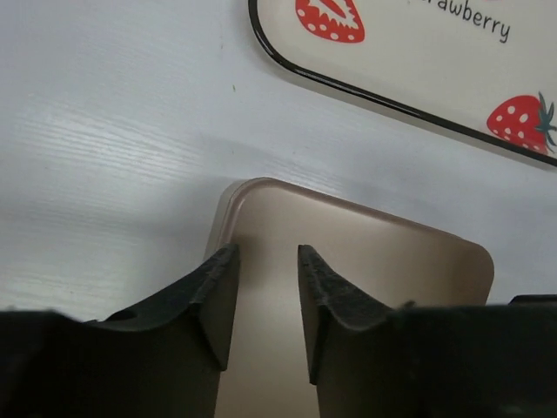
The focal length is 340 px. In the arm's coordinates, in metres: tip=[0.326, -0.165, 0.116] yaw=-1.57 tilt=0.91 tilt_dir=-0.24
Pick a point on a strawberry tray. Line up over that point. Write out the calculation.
Strawberry tray: pixel (466, 65)
Spot straight below the gripper: (246, 241)
Error right in the image ≈ 0.201 m
Error up in the image ≈ 0.140 m
Image right, in the arm's axes = (cos(yaw), sin(yaw)) = (cos(-1.57), sin(-1.57)) = (0.001, -1.000)
Image up, in the arm's axes = (-sin(yaw), cos(yaw)) = (1.000, 0.001)
Move = error right · image right + error up · image up = 0.201 · (0.001, -1.000) + 0.140 · (1.000, 0.001) = (0.140, -0.201) m
Target = tip + move = (0.326, -0.165) + (0.140, -0.201) = (0.466, -0.366) m
Distance to move = √(0.140² + (-0.201)²) = 0.245 m
Lined up already (within 0.02 m)? 0.245 ≥ 0.02, so no
